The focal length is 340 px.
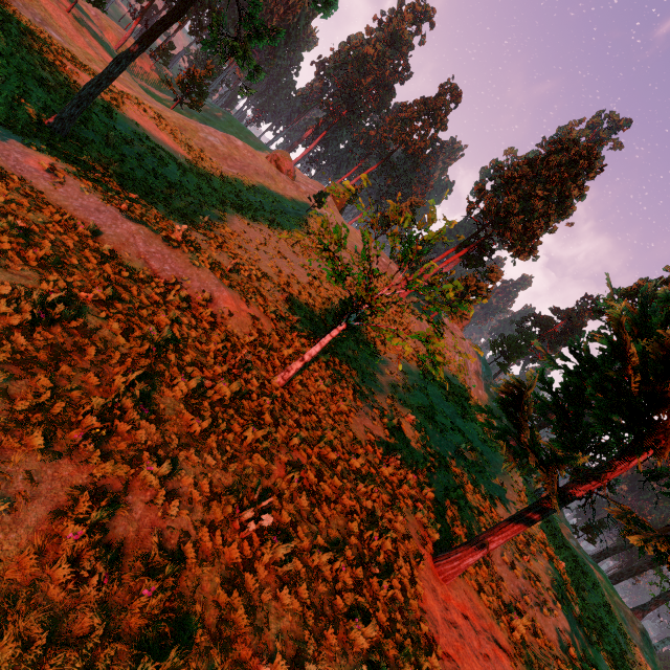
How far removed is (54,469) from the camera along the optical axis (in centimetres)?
461

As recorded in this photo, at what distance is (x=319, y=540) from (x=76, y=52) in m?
40.3

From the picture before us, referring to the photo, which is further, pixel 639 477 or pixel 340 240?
pixel 639 477

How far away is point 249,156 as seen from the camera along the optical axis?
3909cm

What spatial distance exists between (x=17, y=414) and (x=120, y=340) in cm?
260

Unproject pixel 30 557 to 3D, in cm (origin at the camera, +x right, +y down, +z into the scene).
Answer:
(-355, 260, 391)

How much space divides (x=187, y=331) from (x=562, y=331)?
73304 mm

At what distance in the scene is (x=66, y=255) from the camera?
29.5 ft

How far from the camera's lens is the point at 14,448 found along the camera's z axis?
4395 mm

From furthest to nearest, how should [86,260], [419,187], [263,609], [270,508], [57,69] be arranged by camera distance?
[419,187]
[57,69]
[86,260]
[270,508]
[263,609]

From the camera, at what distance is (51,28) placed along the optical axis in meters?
26.8

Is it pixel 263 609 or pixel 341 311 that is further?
pixel 341 311

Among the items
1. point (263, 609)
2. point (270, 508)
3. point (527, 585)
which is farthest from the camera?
point (527, 585)

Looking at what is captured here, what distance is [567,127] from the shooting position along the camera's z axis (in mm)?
68688

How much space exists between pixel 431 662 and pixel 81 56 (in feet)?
142

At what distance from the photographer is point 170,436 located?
6.06 meters

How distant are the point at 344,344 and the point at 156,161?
17667 mm

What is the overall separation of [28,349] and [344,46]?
3228 inches

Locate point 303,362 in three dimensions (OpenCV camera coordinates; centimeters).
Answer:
(-105, 91, 1101)

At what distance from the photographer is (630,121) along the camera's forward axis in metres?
68.8

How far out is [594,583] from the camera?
2653cm

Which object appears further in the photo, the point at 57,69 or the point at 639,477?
the point at 639,477

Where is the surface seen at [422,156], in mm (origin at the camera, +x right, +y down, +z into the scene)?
(16578, -33850, 63531)
